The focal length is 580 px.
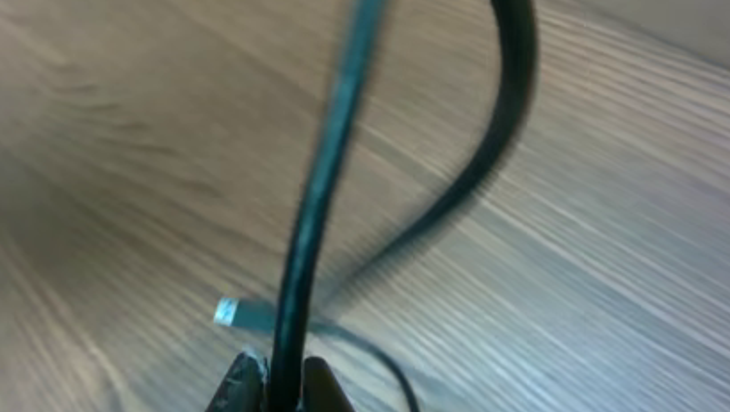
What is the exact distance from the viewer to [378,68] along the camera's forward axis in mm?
400

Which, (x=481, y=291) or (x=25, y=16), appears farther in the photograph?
(x=25, y=16)

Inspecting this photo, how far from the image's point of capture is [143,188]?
0.377m

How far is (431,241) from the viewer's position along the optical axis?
0.345 meters

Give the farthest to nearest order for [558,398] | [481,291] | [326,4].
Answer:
[326,4]
[481,291]
[558,398]

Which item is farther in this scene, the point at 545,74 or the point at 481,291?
the point at 545,74

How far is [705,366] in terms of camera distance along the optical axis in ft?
1.009

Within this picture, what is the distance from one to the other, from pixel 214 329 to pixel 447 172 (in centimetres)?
16.9

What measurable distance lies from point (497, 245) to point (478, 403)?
0.285 ft

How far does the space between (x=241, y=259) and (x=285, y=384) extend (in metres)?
0.273

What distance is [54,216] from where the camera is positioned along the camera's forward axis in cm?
37.4

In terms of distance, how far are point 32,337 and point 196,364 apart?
0.364 feet

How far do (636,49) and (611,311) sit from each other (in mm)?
174

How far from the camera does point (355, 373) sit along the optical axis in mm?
319

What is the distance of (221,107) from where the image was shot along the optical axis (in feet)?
1.304

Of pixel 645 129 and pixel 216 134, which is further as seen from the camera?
pixel 216 134

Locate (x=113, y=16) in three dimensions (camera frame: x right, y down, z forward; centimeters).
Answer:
(-20.7, -15.5, 44.5)

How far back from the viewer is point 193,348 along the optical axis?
1.084ft

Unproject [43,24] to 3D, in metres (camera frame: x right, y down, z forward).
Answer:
(-0.271, -0.153, 0.450)

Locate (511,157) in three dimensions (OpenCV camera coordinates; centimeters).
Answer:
(8.8, -3.0, 36.3)

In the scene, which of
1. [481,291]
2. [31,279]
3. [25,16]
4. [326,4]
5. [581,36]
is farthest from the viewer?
[25,16]

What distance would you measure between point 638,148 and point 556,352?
132 mm

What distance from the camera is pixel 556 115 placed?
1.219 feet
